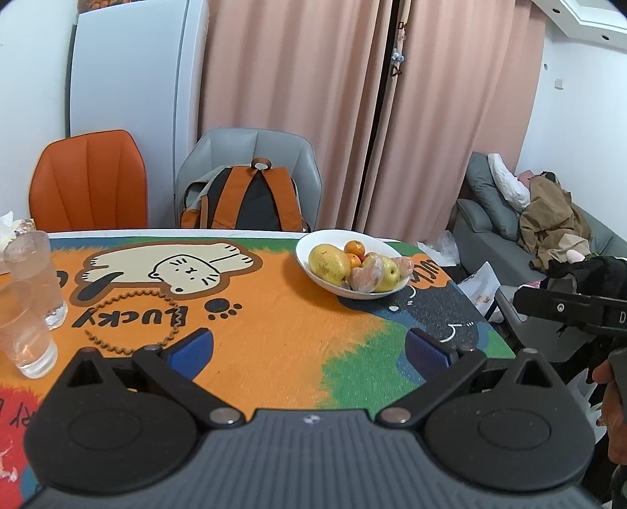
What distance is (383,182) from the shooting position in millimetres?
1731

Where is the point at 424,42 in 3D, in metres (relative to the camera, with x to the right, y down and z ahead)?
(0.681, -1.295, 1.267)

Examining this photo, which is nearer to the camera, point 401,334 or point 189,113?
point 401,334

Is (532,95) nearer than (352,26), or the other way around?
(352,26)

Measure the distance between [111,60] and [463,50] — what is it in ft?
6.343

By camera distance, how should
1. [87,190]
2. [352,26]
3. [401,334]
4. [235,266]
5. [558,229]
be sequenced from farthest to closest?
[558,229]
[352,26]
[87,190]
[235,266]
[401,334]

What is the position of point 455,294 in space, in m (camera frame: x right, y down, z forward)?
(0.287, 0.065, 0.519)

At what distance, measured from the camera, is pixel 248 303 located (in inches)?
16.37

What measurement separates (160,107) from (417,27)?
1.466 m

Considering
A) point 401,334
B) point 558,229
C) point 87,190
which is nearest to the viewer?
point 401,334

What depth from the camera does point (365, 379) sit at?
331 mm

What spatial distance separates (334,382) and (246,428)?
29.0 centimetres

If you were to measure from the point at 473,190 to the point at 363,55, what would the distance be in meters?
1.285

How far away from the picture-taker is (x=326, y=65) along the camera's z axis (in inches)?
51.39

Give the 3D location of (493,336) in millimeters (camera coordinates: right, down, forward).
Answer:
(319, 131, 422)

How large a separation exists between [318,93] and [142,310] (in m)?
1.443

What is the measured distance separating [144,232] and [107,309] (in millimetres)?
237

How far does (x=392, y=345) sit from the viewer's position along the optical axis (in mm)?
386

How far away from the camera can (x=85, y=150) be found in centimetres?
77.8

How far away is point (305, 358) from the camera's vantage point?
0.348 metres

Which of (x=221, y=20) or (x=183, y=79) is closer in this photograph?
(x=183, y=79)

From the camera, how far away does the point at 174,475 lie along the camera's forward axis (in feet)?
0.127

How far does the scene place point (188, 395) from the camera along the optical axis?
66 mm
